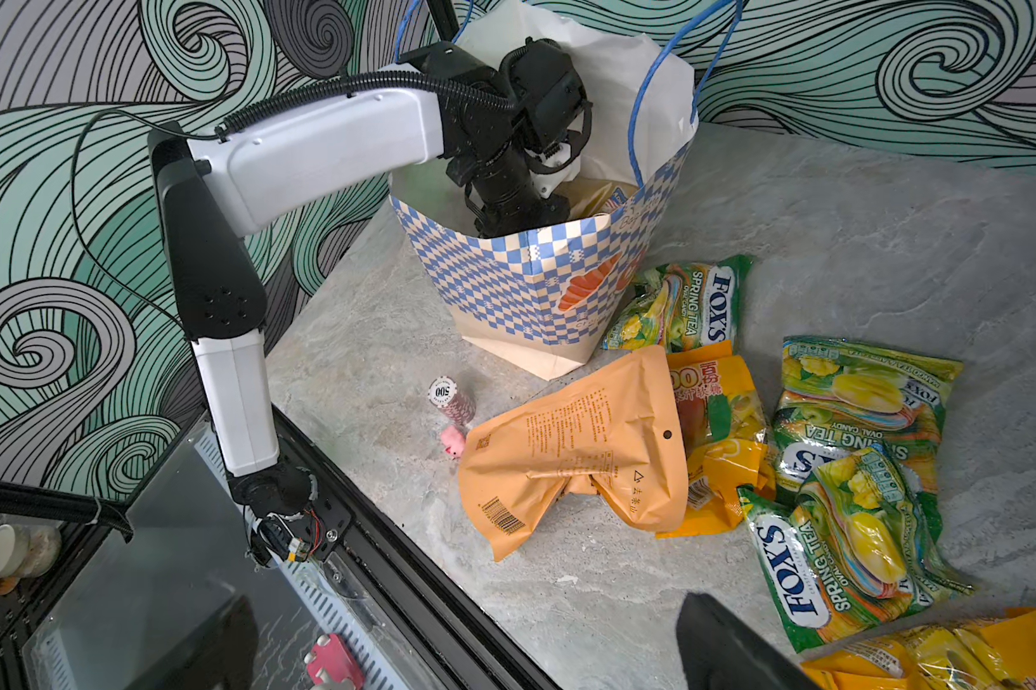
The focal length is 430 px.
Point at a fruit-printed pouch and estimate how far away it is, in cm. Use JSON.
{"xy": [856, 568], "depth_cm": 35.9}
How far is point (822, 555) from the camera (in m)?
0.36
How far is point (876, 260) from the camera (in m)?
0.48
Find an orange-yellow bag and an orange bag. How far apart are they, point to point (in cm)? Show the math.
Orange-yellow bag: at (725, 429), depth ≈ 40.9 cm
Orange bag: at (602, 431), depth ≈ 43.1 cm
Difference across the image ≈ 11.0 cm
Depth difference = 43.1 - 40.9 = 2.2 cm
Straight-line distance = √(difference across the image² + depth difference²) = √(11.0² + 2.2²) = 11.2 cm
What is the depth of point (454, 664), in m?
0.47
